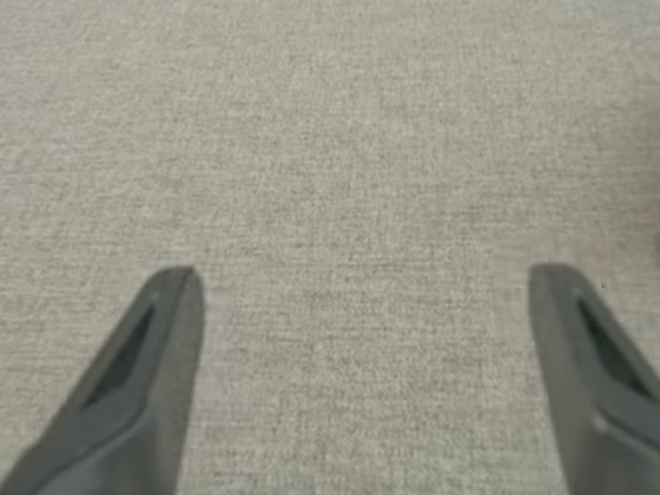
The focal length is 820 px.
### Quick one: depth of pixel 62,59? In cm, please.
about 28 cm

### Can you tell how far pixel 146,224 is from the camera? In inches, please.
about 8 in

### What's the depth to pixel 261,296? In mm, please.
about 191 mm

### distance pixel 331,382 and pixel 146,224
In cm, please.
about 7 cm

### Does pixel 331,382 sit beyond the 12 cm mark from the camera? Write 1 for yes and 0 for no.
1

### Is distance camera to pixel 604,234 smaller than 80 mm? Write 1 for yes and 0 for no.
0

